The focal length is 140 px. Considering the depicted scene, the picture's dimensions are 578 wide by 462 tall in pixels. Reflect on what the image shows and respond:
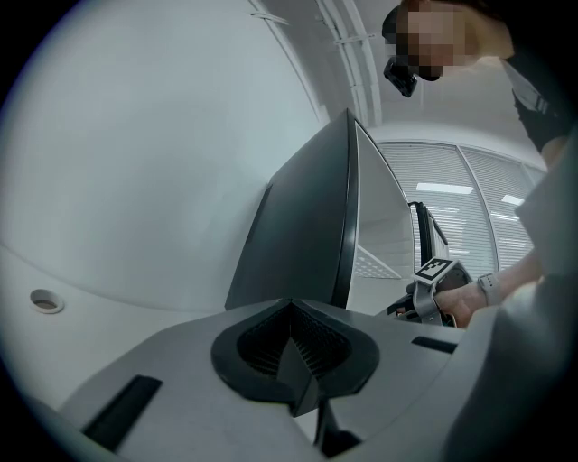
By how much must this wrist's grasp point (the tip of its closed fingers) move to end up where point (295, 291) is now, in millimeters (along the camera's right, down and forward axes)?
(0, 13, 31)

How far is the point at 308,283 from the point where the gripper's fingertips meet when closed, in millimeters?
27

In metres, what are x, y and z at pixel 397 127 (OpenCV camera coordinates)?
(1.247, -1.186, 1.085)

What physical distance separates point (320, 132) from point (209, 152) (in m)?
0.282

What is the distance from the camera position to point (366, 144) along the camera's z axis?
250 millimetres

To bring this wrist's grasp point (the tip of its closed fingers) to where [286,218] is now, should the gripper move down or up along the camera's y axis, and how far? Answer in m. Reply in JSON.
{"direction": "up", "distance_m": 0.074}

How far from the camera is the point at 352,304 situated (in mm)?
428

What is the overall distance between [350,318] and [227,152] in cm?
45.1

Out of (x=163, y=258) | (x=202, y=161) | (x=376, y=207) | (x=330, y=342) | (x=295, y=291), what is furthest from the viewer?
(x=376, y=207)

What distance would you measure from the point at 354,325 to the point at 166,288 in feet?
1.139

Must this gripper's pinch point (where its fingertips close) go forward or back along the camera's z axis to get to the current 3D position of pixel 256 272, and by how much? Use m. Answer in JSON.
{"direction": "forward", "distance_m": 0.129}

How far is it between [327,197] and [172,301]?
37.2 centimetres

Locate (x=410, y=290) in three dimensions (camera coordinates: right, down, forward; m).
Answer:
(0.197, 0.096, 0.167)

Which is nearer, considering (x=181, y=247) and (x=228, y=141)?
(x=181, y=247)

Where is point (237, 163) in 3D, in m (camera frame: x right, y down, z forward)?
(-0.156, -0.209, 0.383)

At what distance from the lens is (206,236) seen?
0.310 m

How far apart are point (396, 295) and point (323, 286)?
0.395m

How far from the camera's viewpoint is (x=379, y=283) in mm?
387

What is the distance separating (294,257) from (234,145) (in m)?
0.400

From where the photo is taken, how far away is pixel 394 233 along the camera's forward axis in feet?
1.344

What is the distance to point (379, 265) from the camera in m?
0.261

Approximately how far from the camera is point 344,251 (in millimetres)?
117

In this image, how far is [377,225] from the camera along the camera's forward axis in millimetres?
472

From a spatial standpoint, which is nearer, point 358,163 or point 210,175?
point 358,163

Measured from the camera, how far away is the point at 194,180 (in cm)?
27.9

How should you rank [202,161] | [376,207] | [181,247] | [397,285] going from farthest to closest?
[376,207], [397,285], [202,161], [181,247]

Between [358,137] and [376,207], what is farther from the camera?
[376,207]
